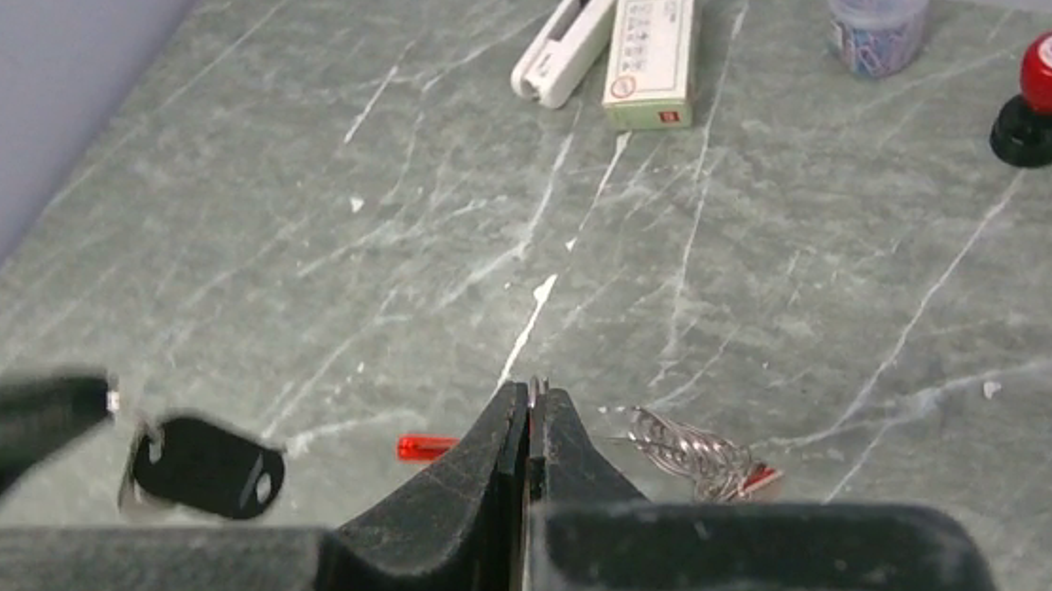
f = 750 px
Before I do anything, I need to know how wide the black key is. (Unit: millimetres) Just the number. Answer: 21
Distance, the counter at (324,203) to the black key at (210,468) in millimetres? Just the number. Answer: 425
